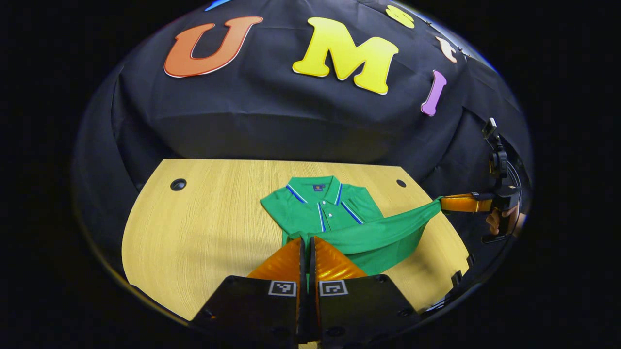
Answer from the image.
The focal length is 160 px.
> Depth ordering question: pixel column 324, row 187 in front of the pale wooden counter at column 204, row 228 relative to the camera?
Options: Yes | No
No
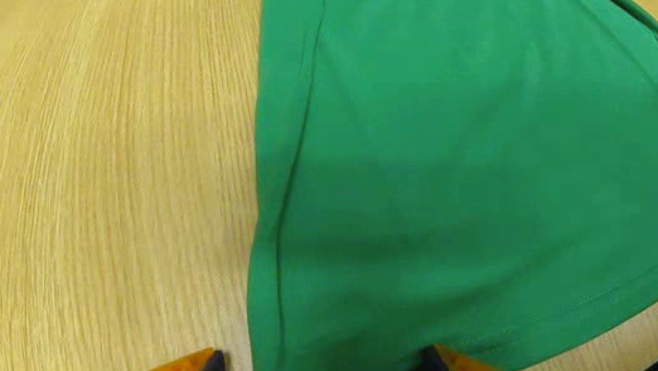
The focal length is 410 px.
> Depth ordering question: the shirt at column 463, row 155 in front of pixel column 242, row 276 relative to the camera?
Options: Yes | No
No
